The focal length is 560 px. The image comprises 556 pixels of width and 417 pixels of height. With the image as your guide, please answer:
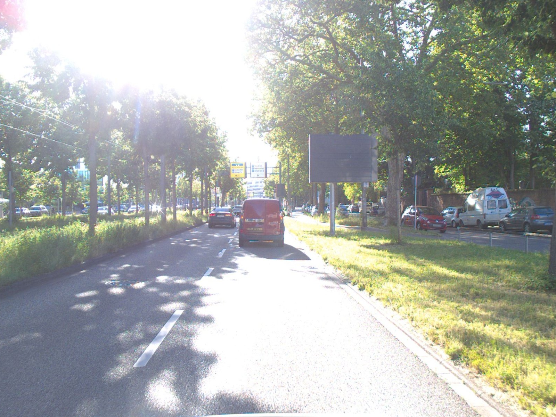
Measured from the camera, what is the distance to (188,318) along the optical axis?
7.78 m

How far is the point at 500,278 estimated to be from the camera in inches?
453

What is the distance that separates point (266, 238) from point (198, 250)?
258cm

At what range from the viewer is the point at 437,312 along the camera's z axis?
7.57 metres

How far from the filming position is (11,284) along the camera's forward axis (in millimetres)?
9699

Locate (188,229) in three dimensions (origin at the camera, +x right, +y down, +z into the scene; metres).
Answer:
(-5.51, 1.22, 34.33)

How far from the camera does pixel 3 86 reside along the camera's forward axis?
3635cm

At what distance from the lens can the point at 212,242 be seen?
2394 centimetres

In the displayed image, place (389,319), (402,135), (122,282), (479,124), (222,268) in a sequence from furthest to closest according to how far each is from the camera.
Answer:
1. (479,124)
2. (402,135)
3. (222,268)
4. (122,282)
5. (389,319)

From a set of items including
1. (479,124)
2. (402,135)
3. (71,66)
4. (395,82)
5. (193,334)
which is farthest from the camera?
(479,124)

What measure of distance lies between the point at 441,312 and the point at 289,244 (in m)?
15.7

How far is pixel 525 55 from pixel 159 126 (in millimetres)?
21957

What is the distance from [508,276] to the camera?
11.6 m

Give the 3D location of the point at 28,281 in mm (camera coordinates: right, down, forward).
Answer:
(-4539, 1275, 10135)

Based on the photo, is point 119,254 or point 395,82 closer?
point 119,254

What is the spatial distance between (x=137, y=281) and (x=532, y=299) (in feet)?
24.0

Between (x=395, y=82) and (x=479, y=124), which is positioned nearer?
(x=395, y=82)

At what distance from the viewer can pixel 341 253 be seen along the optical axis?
658 inches

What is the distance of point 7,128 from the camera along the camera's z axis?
36.5 metres

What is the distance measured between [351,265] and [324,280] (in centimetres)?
199

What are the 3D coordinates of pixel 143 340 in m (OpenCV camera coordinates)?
(-1.55, 1.44, 6.42)

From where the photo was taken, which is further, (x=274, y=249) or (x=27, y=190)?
(x=27, y=190)

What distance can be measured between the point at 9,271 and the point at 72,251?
3.18 metres
